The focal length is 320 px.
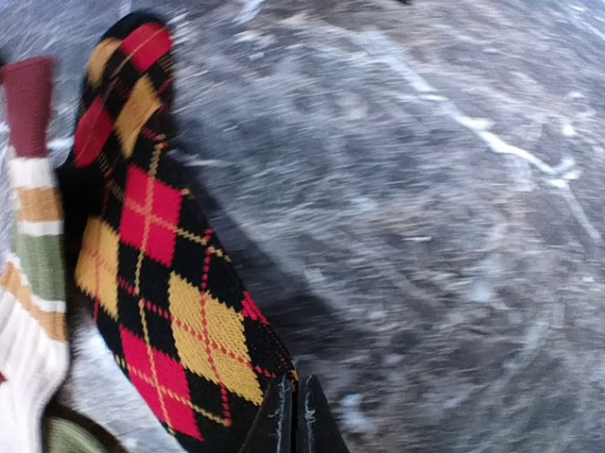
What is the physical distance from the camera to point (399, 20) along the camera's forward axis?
0.608 feet

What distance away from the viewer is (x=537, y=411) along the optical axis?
110mm

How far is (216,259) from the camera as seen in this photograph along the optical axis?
12.7cm

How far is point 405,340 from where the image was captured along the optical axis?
128 millimetres

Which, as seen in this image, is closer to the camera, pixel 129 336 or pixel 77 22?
pixel 129 336

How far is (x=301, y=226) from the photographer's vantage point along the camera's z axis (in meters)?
0.145

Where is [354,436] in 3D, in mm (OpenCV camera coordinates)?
(26, 89, 116)

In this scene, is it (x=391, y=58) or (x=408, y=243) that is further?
(x=391, y=58)

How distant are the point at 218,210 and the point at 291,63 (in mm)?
99

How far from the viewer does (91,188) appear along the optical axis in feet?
0.503

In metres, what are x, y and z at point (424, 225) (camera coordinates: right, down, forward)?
(0.061, -0.001, 0.142)

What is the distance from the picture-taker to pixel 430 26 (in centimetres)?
18.3

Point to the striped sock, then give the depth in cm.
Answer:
[33,217], 10.7 cm

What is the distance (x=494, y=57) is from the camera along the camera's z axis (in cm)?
17.4

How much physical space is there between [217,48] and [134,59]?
0.182 feet

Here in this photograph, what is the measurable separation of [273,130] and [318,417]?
5.27 inches

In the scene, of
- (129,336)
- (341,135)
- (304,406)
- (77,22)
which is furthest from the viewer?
(77,22)

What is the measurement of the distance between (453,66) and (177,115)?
0.172m
